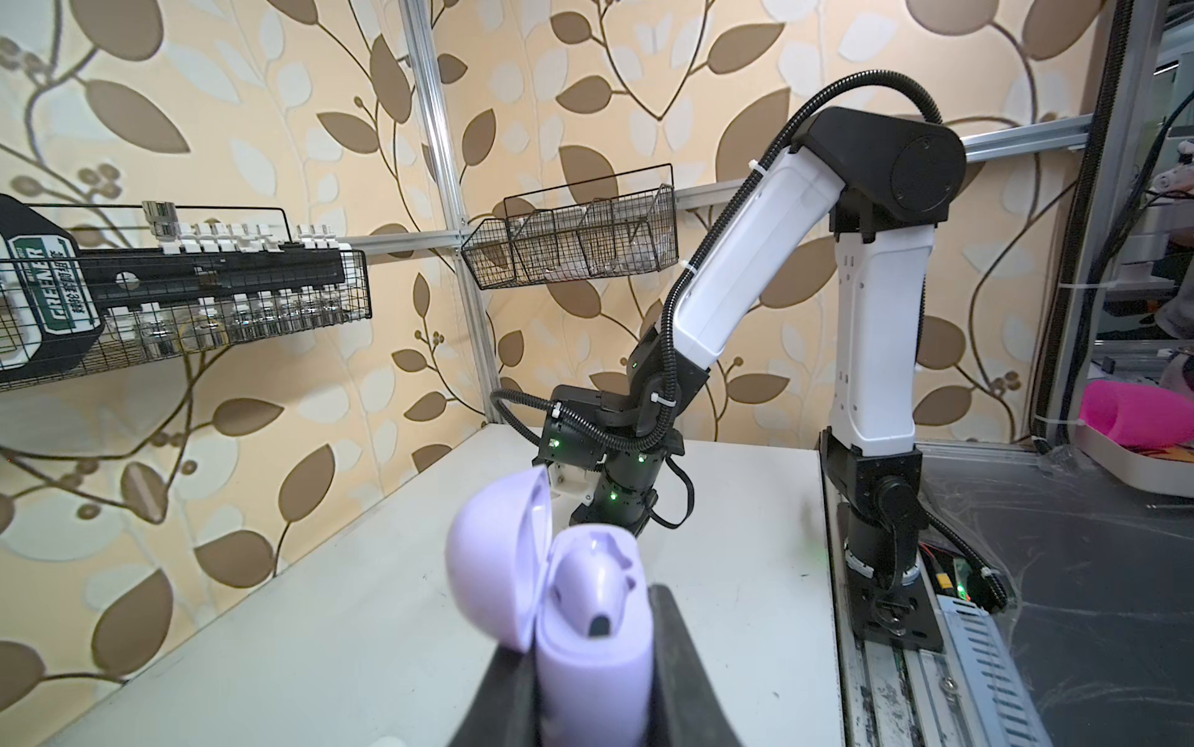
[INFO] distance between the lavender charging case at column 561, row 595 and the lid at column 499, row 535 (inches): 0.6
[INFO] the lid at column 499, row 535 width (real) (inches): 0.7
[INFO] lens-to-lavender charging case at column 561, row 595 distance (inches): 2.8
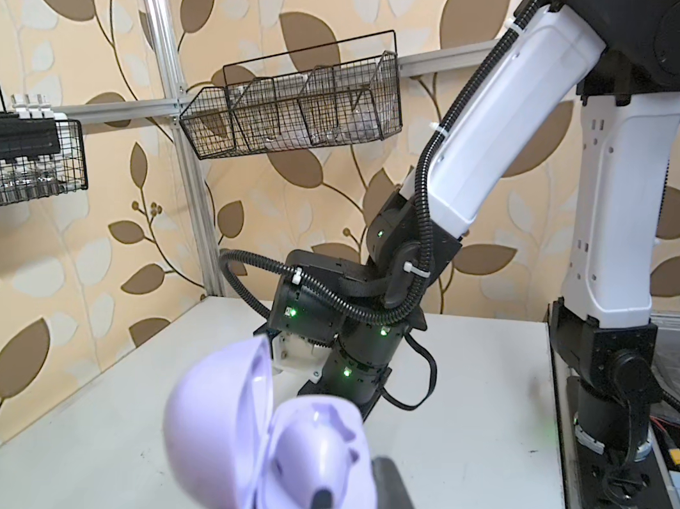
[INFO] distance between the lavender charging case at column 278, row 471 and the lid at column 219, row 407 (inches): 0.6
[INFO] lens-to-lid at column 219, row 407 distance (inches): 2.9
